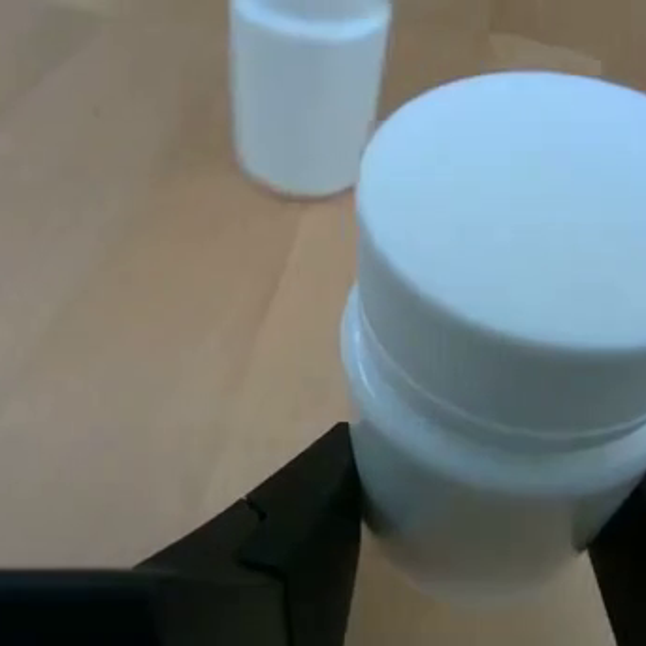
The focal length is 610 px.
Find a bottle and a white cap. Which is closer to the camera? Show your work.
Bottle: pixel (307, 44), depth ≈ 14.0 cm
White cap: pixel (564, 215), depth ≈ 5.0 cm
Depths: 5.0 < 14.0
Closer: white cap
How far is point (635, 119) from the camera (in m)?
0.06
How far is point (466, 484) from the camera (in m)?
0.06
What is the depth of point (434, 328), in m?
0.05
